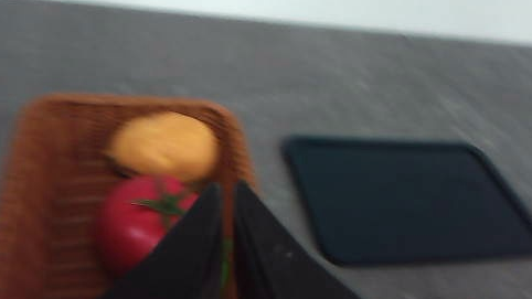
**How far off are the gripper fingertips from the orange-yellow rounded fruit?**
roughly 0.314 m

**how far ahead of the gripper tips is the brown wicker basket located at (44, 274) along its axis**
About 0.196 m along the axis.

**How deep is the glossy red tomato relative to the fingertips, in the gripper's pointing direction?**
That'd be 0.203 m.

**what's the in-plane offset to the glossy red tomato from the tool tip's line**
Roughly 0.061 m left and 0.144 m down.

**How do I reposition the tool tip sideways and up or down so it's aimed at the brown wicker basket?**
That's 0.138 m left and 0.200 m down.

